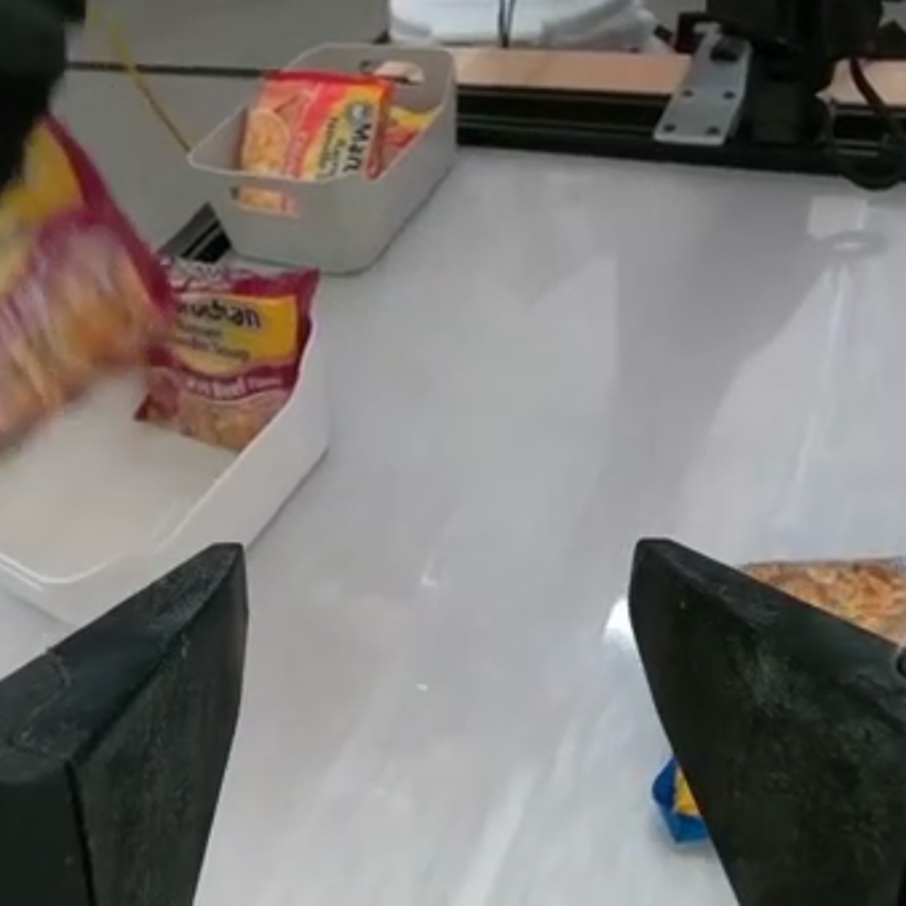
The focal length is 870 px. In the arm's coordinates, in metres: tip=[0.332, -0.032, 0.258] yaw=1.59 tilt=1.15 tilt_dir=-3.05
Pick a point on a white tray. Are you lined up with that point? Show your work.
White tray: at (137, 482)
Spot straight below the gripper: below the picture
Offset right in the picture ≈ -0.191 m
Offset up in the picture ≈ 0.278 m
Picture right, in the arm's axes = (cos(yaw), sin(yaw)) = (cos(1.59), sin(1.59)) = (-0.019, 1.000)
Picture up, in the arm's axes = (-sin(yaw), cos(yaw)) = (-1.000, -0.019)
Move = offset right · picture right + offset up · picture up = -0.191 · (-0.019, 1.000) + 0.278 · (-1.000, -0.019) = (-0.274, -0.196) m
New position = tip + move = (0.332, -0.032) + (-0.274, -0.196) = (0.058, -0.228) m
Length of the move = √((-0.274)² + (-0.196)²) = 0.337 m
Lined up (within 0.02 m)? 0.337 ≥ 0.02, so no
